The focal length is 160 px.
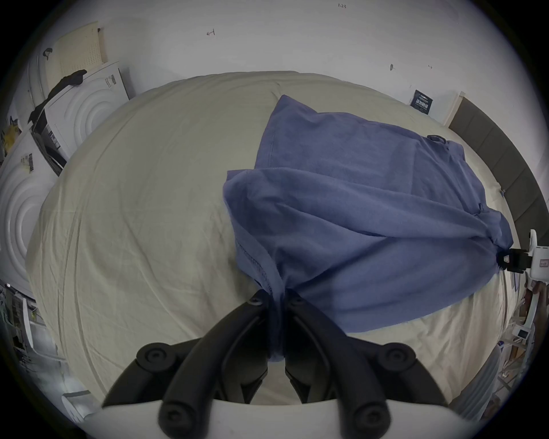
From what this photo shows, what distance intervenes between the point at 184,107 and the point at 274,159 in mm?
315

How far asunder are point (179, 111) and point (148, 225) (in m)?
0.31

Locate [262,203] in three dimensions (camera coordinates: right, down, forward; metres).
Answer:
(-0.011, -0.015, 0.143)

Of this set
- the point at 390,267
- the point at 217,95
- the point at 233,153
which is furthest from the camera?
the point at 217,95

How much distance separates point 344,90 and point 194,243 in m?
0.62

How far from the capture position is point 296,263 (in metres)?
0.12

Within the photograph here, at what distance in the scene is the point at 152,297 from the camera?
0.343 ft

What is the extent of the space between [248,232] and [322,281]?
0.231 feet

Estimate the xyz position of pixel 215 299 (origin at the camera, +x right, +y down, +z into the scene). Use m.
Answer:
(-0.046, 0.061, 0.110)

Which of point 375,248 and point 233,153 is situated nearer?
point 375,248

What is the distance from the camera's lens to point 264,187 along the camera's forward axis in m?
0.15

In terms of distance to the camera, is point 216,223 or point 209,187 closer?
point 216,223

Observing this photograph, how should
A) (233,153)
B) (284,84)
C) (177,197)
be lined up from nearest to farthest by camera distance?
(177,197) → (233,153) → (284,84)

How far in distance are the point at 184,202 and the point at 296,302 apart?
143mm

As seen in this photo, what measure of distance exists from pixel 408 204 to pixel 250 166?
0.620ft

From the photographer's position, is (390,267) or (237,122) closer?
(390,267)

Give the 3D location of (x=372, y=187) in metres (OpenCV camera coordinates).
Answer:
(0.107, -0.036, 0.155)

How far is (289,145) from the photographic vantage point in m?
0.19

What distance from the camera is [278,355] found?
0.08m

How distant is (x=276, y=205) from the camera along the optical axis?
0.14 m

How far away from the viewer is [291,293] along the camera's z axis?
0.10 metres

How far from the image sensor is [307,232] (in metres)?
0.13

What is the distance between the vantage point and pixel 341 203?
0.467 ft
